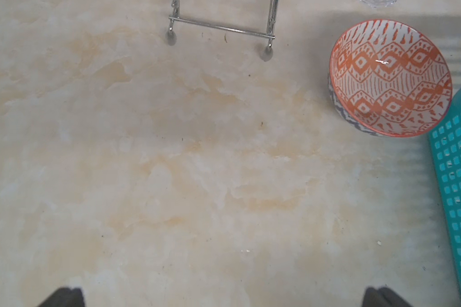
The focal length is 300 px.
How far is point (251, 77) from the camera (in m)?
0.340
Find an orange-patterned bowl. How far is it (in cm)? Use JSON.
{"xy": [389, 78], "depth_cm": 32.9}
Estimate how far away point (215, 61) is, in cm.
34.4
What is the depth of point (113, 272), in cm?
27.8
